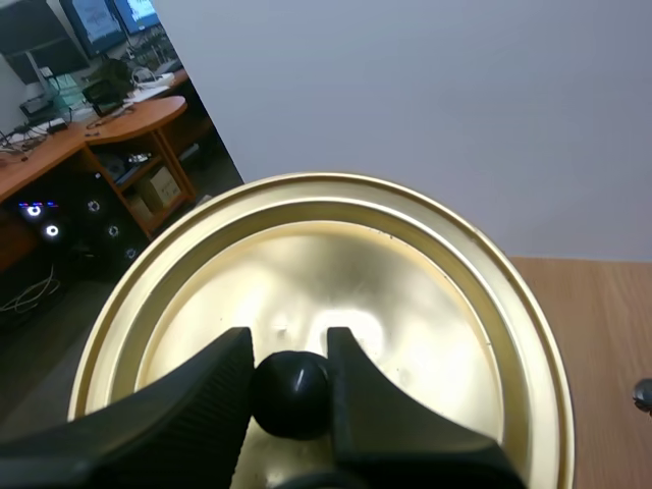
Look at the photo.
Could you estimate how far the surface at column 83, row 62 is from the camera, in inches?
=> 86 inches.
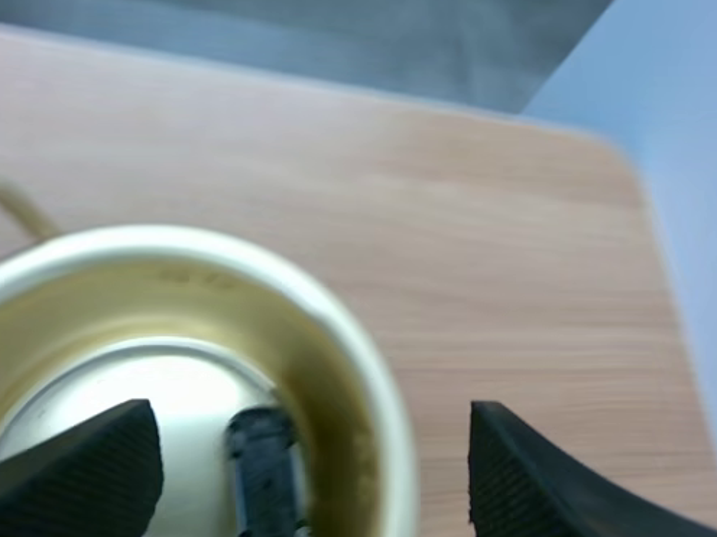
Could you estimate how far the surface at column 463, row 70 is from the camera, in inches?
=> 48 inches.
